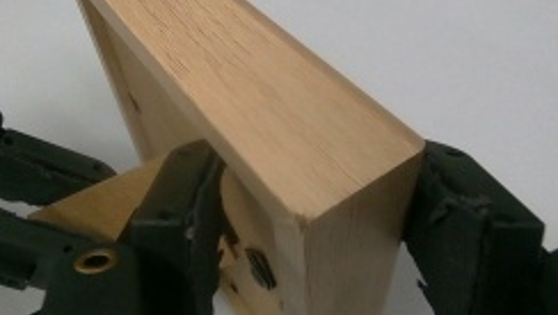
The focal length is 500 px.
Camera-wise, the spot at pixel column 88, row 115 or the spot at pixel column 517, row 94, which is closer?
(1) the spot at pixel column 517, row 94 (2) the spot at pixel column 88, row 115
1
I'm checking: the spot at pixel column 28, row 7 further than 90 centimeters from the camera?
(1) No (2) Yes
1
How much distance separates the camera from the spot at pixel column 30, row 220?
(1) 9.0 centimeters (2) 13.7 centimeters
2
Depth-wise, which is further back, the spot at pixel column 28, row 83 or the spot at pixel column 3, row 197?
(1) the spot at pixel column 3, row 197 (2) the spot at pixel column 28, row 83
2
